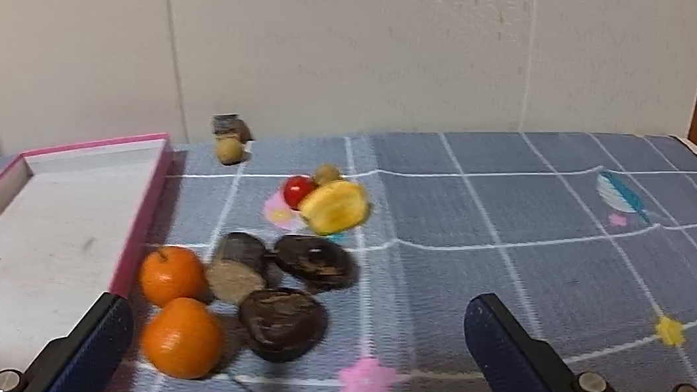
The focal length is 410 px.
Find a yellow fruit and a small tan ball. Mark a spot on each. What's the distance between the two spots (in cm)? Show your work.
Yellow fruit: at (338, 208), depth ≈ 29.1 cm
Small tan ball: at (229, 149), depth ≈ 38.9 cm
Gap across the image ≈ 10.7 cm
Depth gap = 38.9 - 29.1 = 9.8 cm
Distance = √(gap across the image² + depth gap²) = √(10.7² + 9.8²) = 14.5 cm
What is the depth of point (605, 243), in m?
0.249
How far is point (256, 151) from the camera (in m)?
0.420
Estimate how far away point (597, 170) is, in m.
0.343
